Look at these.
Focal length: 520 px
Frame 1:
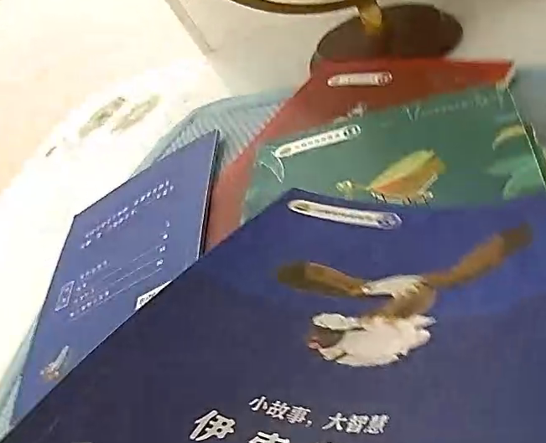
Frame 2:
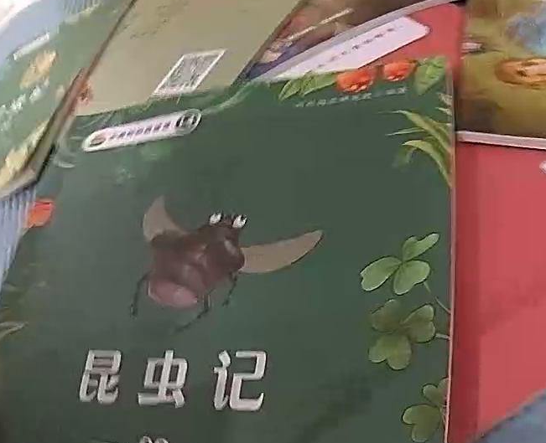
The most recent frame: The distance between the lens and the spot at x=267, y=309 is 5.6 inches.
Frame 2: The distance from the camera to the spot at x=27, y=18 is 20.2 inches.
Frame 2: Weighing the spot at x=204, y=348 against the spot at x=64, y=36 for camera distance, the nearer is the spot at x=204, y=348.
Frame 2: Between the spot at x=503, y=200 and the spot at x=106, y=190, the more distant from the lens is the spot at x=106, y=190.
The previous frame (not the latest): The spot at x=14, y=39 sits 58.9 inches from the camera.
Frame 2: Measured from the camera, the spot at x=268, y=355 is 5.2 inches away.
